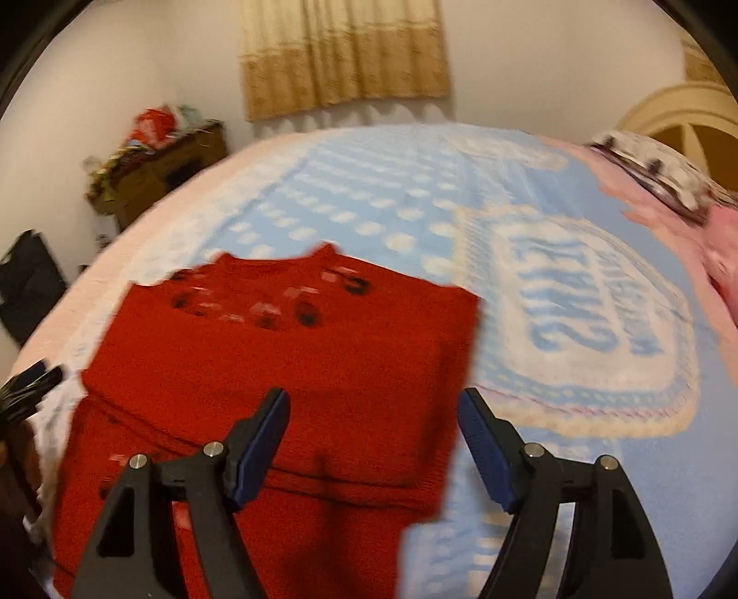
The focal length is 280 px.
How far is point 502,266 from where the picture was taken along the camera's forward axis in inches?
10.08

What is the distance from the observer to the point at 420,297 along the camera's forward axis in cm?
22.2

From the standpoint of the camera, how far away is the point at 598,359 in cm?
16.9

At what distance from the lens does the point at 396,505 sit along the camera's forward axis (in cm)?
11.9

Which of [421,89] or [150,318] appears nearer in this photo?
[150,318]

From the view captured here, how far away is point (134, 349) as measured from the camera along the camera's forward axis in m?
0.221

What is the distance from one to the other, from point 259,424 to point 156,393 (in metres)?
0.176

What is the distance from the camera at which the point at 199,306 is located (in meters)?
0.259

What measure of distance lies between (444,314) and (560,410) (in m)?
0.110

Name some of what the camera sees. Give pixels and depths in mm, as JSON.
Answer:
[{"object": "sweater", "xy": [286, 368], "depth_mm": 187}, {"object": "large lettered blue-and-white panel", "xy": [586, 322], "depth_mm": 195}]

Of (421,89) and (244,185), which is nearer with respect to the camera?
(244,185)

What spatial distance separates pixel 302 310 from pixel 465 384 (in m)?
0.142

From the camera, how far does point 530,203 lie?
1.128 feet

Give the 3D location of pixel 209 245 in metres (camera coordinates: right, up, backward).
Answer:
(-0.244, 0.107, -0.365)

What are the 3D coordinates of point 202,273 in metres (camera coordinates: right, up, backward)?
(-0.209, 0.053, -0.302)

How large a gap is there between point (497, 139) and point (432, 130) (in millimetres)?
229

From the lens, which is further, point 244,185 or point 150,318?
point 244,185

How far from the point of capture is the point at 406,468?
0.126 m
